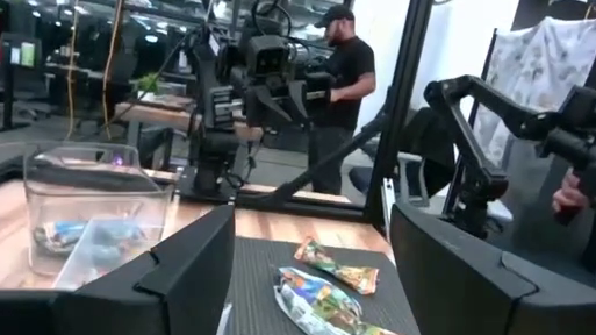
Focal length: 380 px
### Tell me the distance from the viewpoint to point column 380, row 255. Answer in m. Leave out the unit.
0.683

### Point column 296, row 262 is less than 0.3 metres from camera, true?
Nope

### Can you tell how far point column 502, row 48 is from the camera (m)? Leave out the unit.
2.899

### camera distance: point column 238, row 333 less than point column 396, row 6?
Yep

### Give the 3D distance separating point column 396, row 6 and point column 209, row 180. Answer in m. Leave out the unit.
4.125

